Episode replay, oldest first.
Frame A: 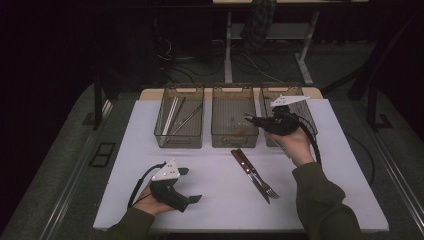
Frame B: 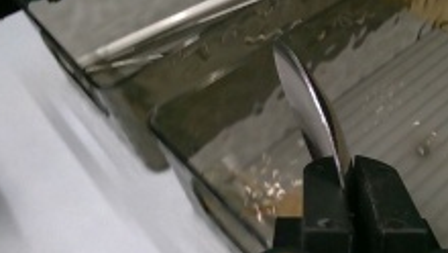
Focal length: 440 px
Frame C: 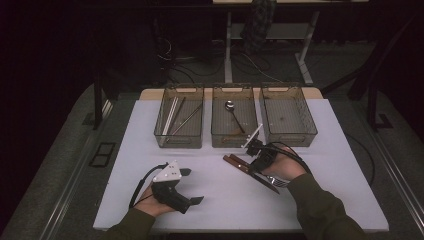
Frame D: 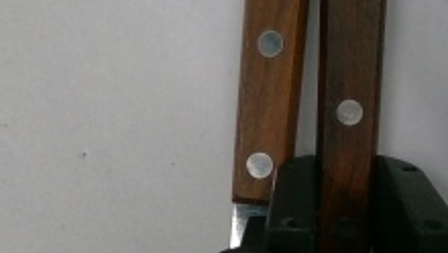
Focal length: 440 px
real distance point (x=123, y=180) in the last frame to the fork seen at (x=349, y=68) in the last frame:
6 cm
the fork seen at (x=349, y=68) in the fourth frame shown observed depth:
8 cm
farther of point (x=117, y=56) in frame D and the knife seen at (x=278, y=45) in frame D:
Point (x=117, y=56) in frame D
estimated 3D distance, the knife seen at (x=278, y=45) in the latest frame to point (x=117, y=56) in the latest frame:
5 cm
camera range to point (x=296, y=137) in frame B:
29 cm
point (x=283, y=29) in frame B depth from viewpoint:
30 cm
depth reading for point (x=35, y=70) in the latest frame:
12 cm
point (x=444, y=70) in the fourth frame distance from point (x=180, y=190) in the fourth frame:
7 cm
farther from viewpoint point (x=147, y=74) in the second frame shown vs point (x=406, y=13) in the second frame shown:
Point (x=406, y=13) in the second frame shown
